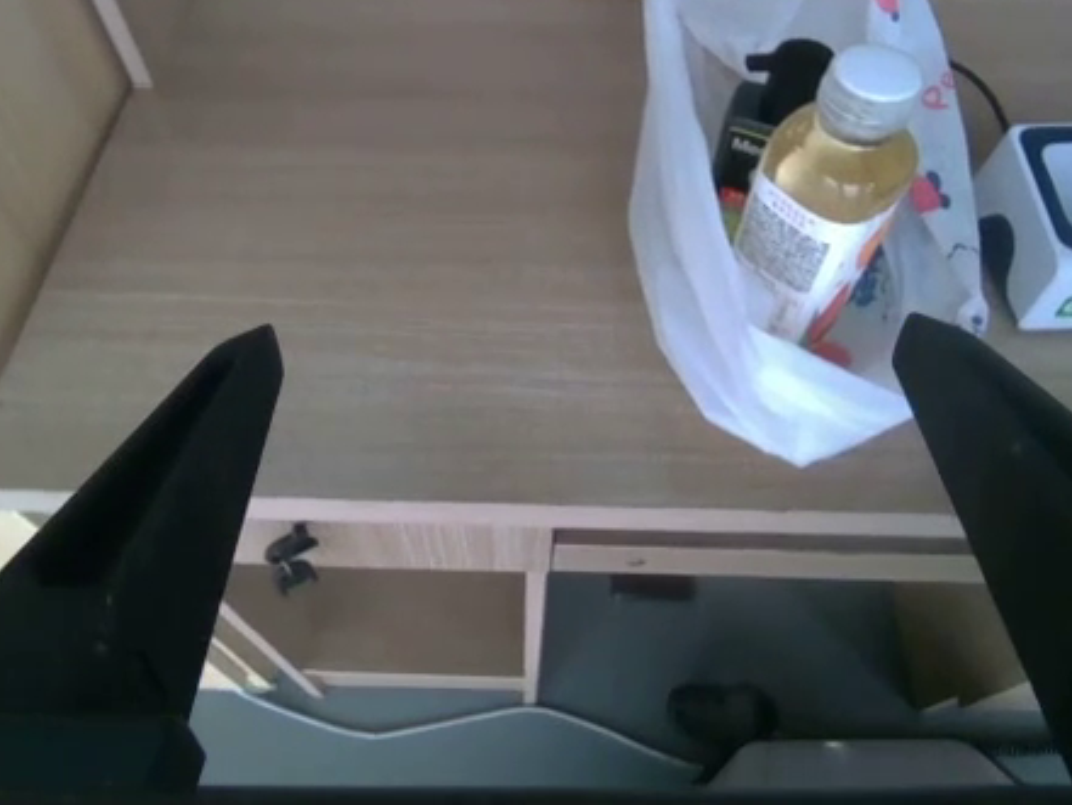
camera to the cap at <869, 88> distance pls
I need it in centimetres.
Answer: Close to 32.2 centimetres.
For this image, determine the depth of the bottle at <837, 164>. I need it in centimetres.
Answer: Close to 34.5 centimetres.
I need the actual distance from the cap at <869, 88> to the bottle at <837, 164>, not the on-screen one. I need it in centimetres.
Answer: Close to 3.4 centimetres.
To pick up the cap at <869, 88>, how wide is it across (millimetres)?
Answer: I'd put it at 38 millimetres.
